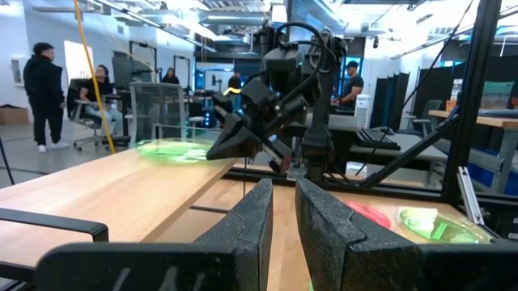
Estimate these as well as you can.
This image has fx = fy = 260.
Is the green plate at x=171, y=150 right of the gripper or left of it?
left
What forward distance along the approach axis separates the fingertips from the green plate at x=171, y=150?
approximately 360 mm
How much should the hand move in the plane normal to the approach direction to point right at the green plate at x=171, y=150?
left: 177 mm; down: 116 mm
